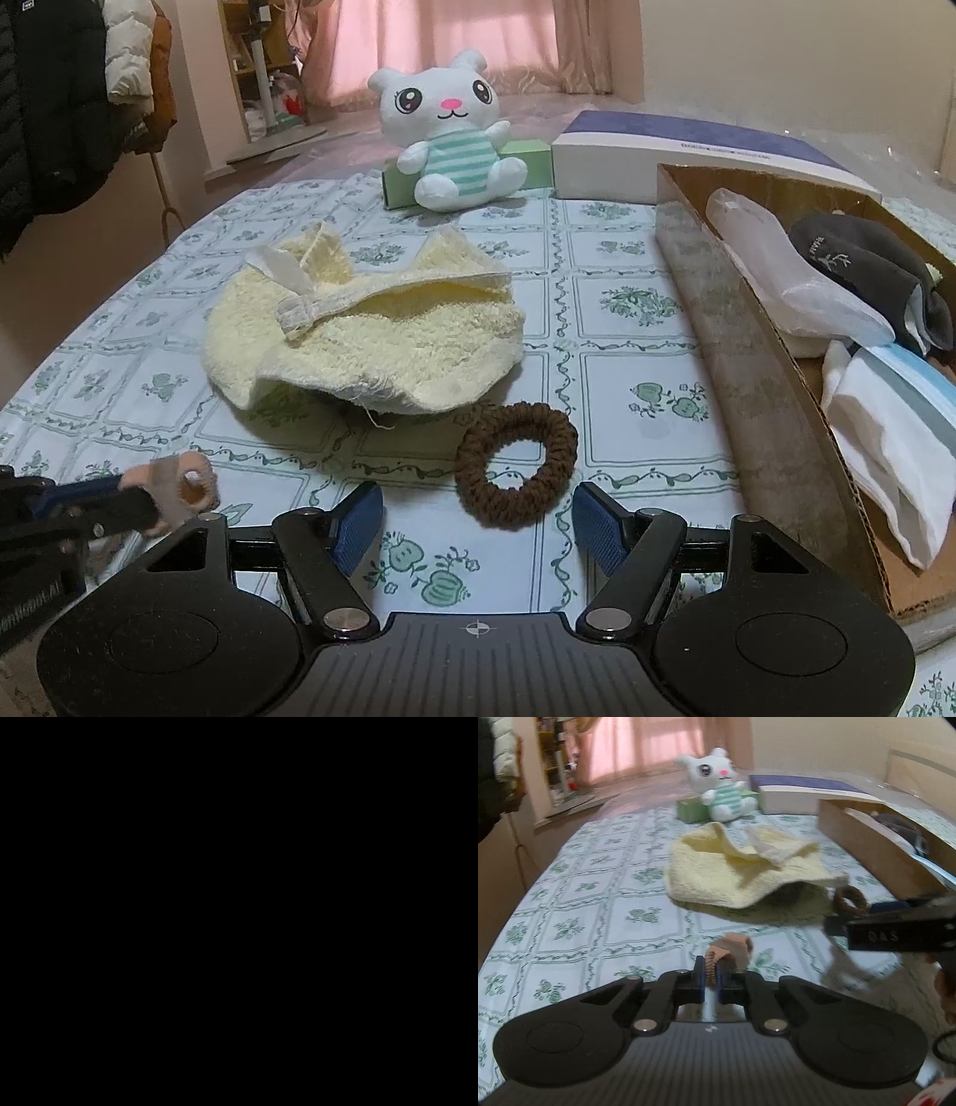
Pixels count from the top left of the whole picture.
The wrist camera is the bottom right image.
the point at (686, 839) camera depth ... 28.7 centimetres.
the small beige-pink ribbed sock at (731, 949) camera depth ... 15.8 centimetres.
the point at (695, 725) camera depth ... 143.7 centimetres.
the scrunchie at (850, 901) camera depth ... 21.5 centimetres.
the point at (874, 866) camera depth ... 26.0 centimetres.
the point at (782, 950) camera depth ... 18.7 centimetres.
